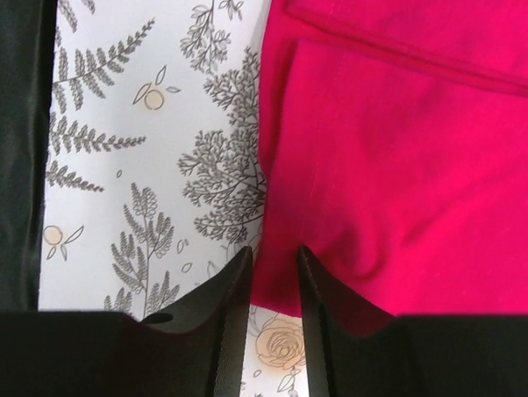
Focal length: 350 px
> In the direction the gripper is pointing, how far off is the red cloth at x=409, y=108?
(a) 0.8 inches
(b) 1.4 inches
(b)
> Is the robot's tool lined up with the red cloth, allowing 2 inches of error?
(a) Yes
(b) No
(b)
